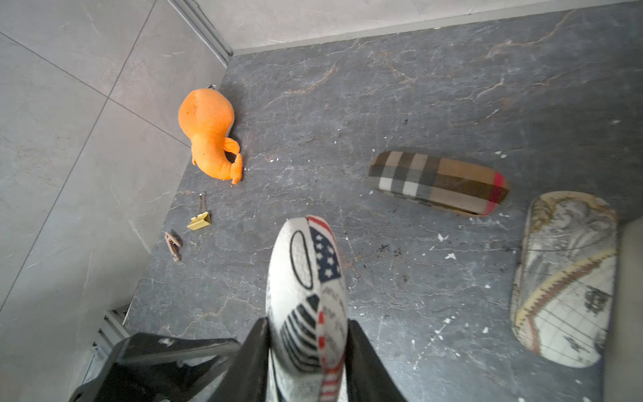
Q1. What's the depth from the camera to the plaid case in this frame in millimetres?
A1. I'd estimate 271mm.

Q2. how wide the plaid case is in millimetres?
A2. That'd be about 60mm.

